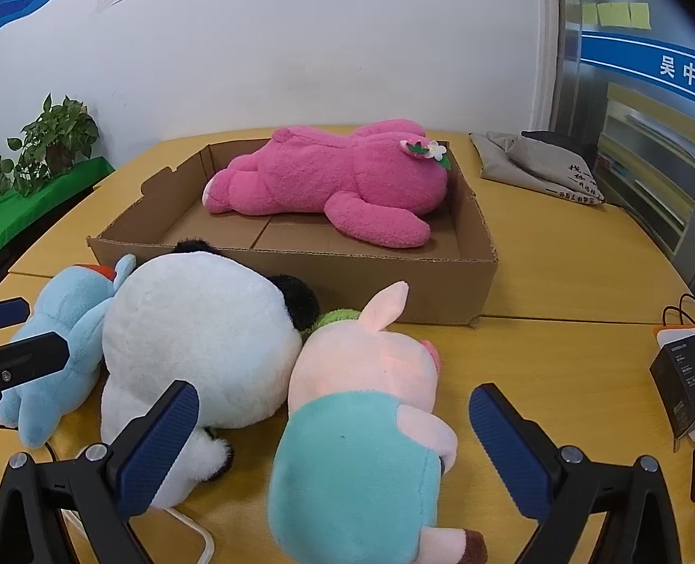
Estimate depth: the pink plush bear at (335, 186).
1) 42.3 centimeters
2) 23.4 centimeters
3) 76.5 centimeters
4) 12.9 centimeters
1)
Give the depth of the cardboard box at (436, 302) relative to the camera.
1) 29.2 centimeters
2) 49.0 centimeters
1)
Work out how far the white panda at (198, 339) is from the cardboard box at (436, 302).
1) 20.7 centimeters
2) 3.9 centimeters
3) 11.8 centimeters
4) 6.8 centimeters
1)
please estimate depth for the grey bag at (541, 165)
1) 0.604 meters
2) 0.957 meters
1)
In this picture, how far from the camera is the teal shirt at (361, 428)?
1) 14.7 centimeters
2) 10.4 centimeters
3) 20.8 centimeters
1)
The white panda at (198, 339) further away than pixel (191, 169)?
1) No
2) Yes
1)
